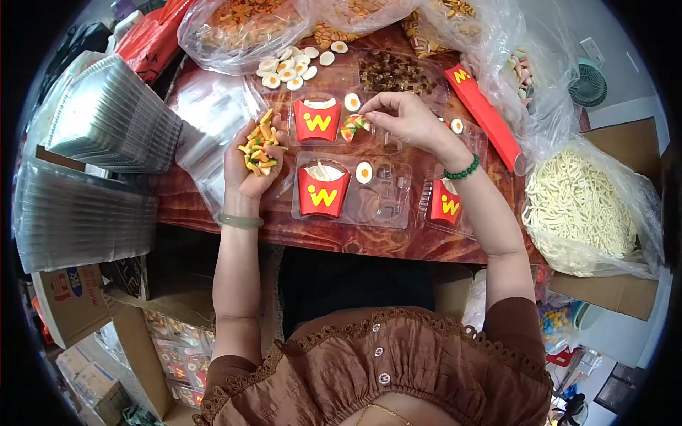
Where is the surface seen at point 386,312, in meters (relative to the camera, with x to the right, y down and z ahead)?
(0.049, 0.116, 0.246)

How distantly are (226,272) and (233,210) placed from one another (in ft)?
0.316

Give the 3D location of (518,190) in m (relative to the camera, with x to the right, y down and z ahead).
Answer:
(0.448, -0.071, 0.435)

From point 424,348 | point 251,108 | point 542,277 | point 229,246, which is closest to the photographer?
point 424,348

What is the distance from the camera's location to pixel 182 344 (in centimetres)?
43.9

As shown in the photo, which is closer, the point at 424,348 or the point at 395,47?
the point at 424,348

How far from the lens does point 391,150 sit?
378 mm

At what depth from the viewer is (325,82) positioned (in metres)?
0.357

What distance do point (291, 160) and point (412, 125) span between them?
21.0 cm

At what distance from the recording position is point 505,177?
427 millimetres

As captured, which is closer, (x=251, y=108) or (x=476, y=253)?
(x=251, y=108)

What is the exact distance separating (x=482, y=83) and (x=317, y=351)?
560 mm

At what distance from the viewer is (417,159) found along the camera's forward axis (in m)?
0.391

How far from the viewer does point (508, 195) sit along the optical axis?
43.0cm

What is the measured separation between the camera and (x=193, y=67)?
312 millimetres

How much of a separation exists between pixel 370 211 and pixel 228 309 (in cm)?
28.9

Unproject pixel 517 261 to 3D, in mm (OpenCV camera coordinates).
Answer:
(254, 66, 245)

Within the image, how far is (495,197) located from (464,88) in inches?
11.77

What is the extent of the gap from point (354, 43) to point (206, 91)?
331 millimetres

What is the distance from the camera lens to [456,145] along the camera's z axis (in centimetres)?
23.7

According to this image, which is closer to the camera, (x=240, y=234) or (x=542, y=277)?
(x=240, y=234)

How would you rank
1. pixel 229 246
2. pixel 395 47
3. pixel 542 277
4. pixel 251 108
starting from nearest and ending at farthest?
1. pixel 229 246
2. pixel 251 108
3. pixel 395 47
4. pixel 542 277

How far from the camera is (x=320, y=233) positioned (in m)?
0.365
